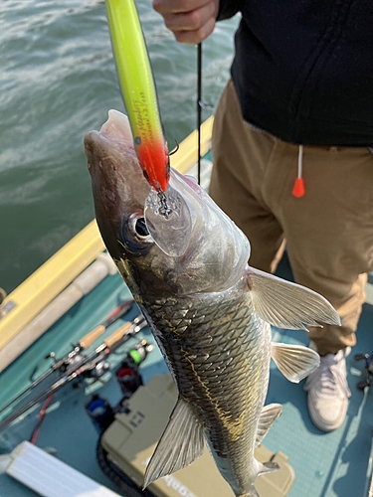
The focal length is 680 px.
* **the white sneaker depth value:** 176.1 cm
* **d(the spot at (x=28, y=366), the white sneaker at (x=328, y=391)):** 80.9 cm
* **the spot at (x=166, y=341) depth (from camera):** 109.4 cm
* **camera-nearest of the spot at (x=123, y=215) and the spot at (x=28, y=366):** The spot at (x=123, y=215)
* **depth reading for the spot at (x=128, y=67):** 82.5 cm
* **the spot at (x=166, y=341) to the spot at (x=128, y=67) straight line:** 46.0 cm
